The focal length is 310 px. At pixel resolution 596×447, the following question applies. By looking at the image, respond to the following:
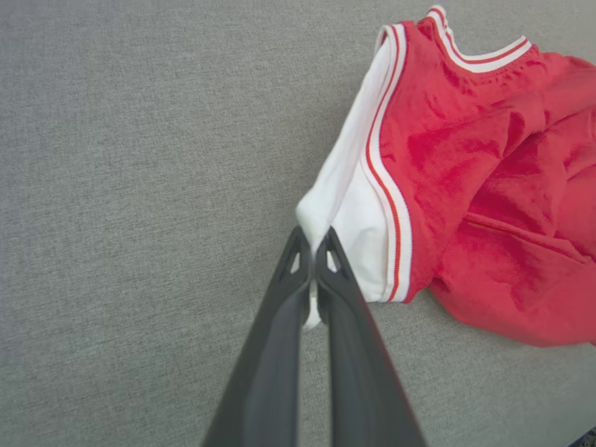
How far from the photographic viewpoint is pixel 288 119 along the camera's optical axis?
0.210 m

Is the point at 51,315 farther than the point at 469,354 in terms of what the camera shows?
No

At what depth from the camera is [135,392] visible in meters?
0.160

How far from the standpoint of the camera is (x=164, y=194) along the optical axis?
7.19 inches

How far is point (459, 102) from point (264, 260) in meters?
0.188

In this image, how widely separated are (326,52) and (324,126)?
2.70 inches

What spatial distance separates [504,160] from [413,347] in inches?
5.76

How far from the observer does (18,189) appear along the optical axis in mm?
169

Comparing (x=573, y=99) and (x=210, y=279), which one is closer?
(x=210, y=279)

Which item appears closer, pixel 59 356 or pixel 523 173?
pixel 59 356

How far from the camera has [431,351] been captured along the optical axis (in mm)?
196

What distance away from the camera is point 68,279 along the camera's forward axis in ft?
0.538

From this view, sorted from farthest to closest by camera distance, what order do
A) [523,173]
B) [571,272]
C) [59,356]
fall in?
[523,173], [571,272], [59,356]

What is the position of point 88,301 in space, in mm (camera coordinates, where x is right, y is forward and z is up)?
(-114, 163, -42)

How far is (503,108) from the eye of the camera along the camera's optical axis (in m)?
0.205

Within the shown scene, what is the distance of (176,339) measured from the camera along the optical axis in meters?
0.168

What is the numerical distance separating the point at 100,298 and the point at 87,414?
5.8cm

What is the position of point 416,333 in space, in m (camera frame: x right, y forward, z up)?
(0.077, 0.196, -0.071)

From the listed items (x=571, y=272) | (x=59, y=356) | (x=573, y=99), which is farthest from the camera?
(x=573, y=99)

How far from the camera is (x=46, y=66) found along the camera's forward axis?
0.191m

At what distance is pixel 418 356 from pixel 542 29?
14.36 inches

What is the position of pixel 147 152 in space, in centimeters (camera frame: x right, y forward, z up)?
(-9.4, 18.7, 4.5)

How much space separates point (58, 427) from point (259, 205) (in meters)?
0.156
